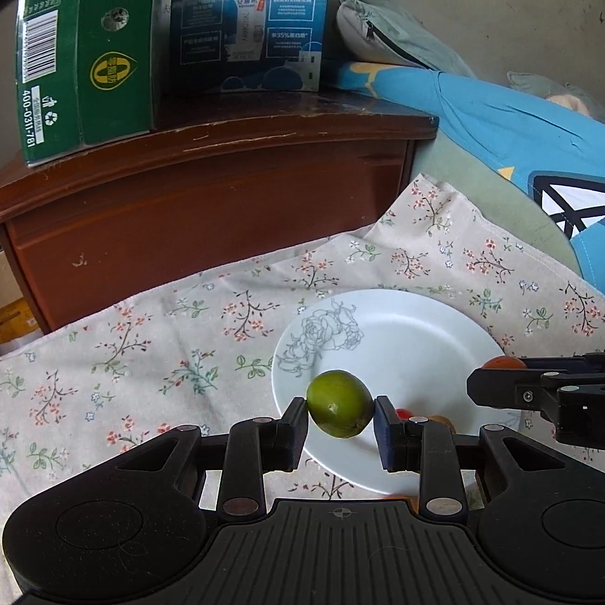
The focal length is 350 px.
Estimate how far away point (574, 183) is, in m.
0.244
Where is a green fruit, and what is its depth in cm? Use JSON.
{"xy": [338, 402], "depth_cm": 14.1}
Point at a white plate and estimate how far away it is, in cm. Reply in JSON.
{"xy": [411, 347], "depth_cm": 30.3}
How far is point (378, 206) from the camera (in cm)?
41.1
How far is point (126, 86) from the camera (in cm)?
17.1
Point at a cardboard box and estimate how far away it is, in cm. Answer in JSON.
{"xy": [225, 45], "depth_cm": 35.9}
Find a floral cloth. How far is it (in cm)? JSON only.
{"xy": [183, 352], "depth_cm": 27.3}
